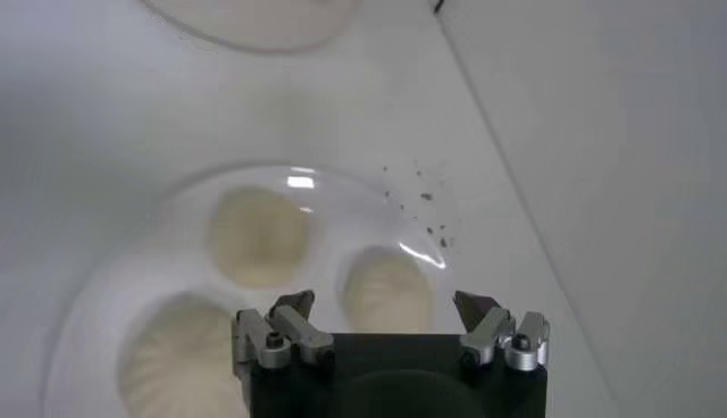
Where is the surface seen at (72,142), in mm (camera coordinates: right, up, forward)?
(-226, 54, 286)

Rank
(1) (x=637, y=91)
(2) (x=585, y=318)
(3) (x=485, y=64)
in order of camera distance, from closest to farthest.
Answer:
(1) (x=637, y=91)
(2) (x=585, y=318)
(3) (x=485, y=64)

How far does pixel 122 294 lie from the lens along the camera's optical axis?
0.257 meters

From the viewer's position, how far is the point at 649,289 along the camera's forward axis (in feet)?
1.229

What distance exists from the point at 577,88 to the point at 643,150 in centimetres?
10.3

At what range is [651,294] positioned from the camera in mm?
374

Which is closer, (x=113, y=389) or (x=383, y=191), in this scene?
(x=113, y=389)

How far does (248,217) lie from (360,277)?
0.356 feet

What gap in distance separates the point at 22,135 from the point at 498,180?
1.447 feet

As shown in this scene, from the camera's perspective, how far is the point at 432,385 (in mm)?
132

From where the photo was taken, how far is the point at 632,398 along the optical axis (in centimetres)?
40.3

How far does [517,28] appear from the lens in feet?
1.613

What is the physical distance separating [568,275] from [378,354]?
0.370 metres

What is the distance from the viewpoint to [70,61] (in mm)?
305

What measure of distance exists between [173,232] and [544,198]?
40.9cm

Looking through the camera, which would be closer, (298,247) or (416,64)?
(298,247)

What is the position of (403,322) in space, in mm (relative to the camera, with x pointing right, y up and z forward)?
(32, -96, 334)

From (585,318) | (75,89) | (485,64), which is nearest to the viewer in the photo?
(75,89)

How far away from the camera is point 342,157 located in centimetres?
36.5

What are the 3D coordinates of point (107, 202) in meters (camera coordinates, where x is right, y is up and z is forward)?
(-0.196, 0.008, 0.281)

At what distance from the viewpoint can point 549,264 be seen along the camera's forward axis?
43.5 cm

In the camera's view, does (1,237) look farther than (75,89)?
No

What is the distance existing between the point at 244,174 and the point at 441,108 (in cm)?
24.6
